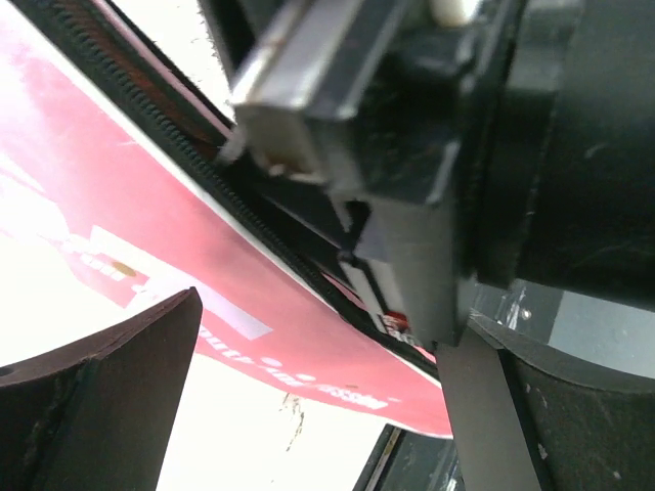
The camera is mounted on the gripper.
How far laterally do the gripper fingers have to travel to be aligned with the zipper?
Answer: Left 3.5 cm.
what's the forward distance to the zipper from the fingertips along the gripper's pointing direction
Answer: Roughly 0.8 cm.
